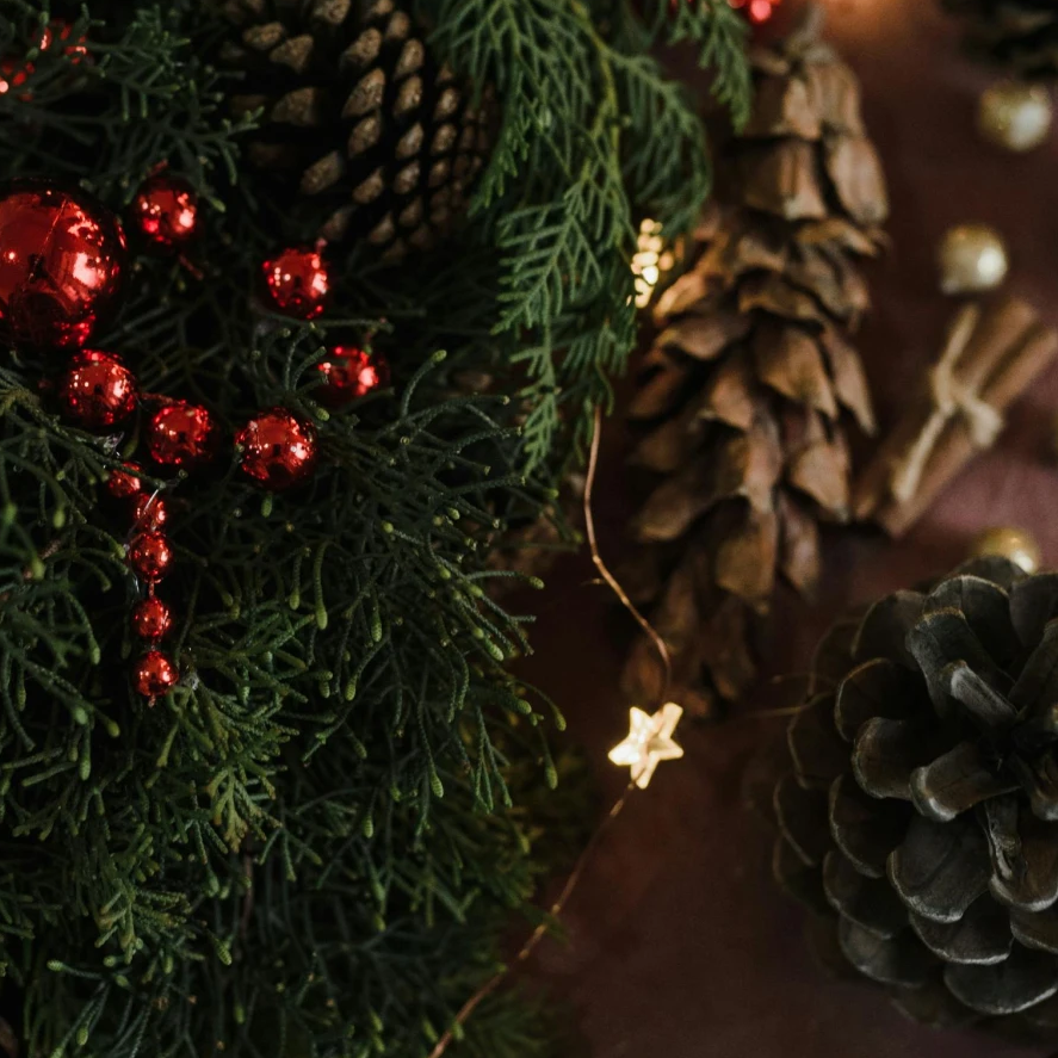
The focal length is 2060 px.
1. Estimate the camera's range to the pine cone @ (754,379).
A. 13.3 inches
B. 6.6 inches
A
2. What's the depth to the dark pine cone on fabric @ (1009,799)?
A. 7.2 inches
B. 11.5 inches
B
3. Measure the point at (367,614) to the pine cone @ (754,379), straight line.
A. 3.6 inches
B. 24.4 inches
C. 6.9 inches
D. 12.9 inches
A
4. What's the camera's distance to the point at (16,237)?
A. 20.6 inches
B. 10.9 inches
B
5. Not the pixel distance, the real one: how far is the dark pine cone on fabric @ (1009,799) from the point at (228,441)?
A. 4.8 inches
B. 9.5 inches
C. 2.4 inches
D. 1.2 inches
A
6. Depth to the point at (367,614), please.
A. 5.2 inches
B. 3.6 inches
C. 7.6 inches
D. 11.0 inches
D
